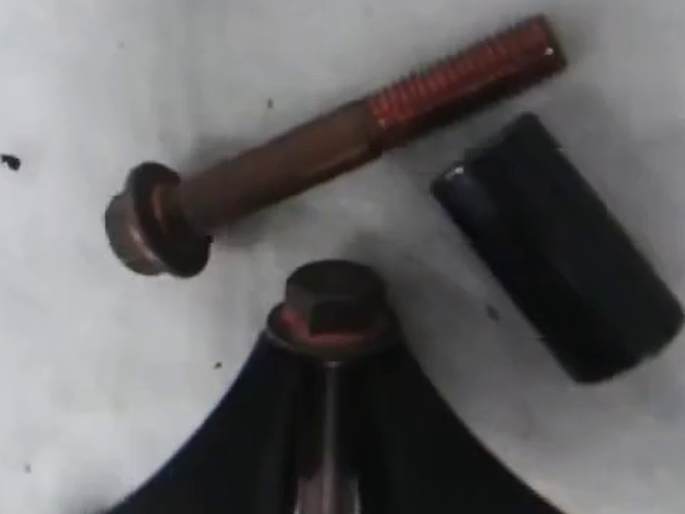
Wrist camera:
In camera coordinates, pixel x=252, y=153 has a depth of 108 mm.
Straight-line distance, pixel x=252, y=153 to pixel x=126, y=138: 30 mm.
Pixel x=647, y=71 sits 99 mm from the camera.
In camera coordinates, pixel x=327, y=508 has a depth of 115 mm.
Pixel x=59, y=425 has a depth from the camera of 149 mm.
